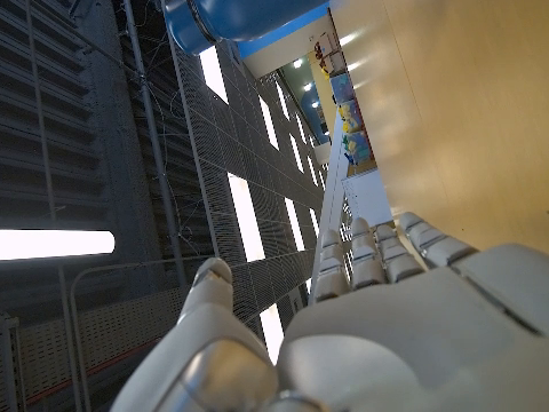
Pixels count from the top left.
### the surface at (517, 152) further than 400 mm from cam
no

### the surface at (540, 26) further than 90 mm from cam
yes

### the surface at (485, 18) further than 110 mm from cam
yes

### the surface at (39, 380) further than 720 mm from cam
yes

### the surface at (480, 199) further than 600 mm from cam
no

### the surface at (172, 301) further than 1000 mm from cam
yes

